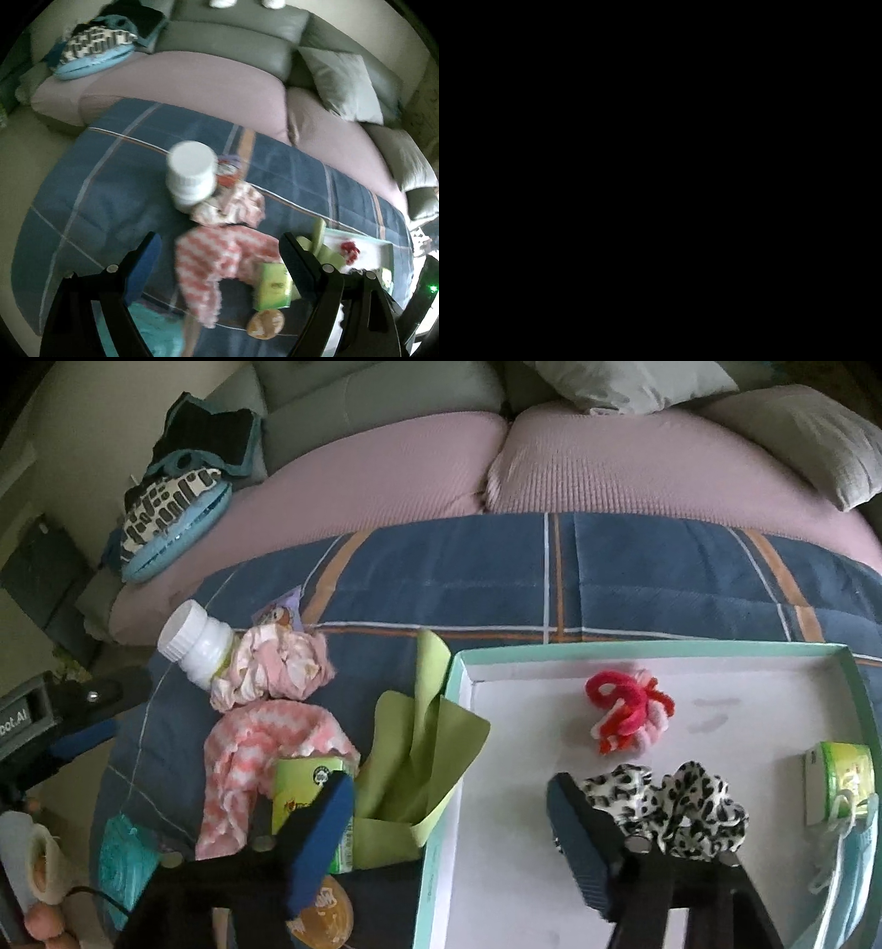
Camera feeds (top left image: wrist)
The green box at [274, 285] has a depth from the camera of 17.6 centimeters.
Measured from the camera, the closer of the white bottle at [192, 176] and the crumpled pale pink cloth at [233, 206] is the white bottle.
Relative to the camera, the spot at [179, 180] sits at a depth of 17.2 centimeters.
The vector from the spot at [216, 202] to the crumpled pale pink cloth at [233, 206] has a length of 2.3 centimeters.
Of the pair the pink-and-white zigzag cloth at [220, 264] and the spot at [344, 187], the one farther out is the spot at [344, 187].
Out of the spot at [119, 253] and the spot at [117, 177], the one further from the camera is the spot at [117, 177].
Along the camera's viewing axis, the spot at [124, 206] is 22.2 centimeters out.
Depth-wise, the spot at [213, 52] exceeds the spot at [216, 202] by 43.4 centimeters.
